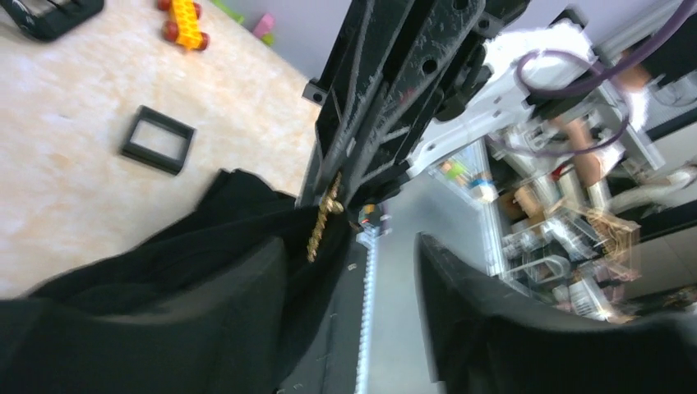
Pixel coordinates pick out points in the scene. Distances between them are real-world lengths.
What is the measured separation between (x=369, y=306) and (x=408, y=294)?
11.1 centimetres

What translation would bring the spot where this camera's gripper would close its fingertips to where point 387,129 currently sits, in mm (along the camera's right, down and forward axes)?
(16, -51, 17)

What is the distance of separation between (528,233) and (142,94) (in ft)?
10.074

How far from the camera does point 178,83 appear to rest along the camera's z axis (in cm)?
51.6

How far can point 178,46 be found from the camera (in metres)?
0.549

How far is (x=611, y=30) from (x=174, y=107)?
808mm

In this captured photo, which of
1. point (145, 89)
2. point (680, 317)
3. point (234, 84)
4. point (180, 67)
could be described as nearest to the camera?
point (680, 317)

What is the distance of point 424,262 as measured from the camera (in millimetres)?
130

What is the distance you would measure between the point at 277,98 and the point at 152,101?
226 mm

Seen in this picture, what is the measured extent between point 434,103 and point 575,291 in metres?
2.924

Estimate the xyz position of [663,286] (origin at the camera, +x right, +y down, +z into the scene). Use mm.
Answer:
(2806, 815, 3183)

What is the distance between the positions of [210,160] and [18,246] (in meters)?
0.227

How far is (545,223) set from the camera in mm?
2930

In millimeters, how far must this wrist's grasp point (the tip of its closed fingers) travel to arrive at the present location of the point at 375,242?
504

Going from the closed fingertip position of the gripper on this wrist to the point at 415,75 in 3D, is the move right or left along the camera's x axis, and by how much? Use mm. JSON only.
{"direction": "right", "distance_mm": 30}

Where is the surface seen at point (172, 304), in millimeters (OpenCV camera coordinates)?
(-40, 24, 78)

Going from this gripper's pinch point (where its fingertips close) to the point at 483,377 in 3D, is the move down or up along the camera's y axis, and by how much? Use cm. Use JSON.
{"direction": "down", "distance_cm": 1.7}

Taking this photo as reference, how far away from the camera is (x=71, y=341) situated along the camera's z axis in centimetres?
3.8

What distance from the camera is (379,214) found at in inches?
27.13

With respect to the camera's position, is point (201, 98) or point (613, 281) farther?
point (613, 281)

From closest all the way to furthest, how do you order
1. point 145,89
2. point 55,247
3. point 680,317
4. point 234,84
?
point 680,317 < point 55,247 < point 145,89 < point 234,84

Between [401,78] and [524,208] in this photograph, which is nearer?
[401,78]

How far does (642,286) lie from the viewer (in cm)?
325.8

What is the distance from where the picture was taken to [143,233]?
392mm

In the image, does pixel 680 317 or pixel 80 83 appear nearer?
pixel 680 317

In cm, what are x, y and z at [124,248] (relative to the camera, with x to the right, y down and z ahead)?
(-24.3, 5.4, 37.3)

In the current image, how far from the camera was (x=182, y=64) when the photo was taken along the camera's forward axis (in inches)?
21.15
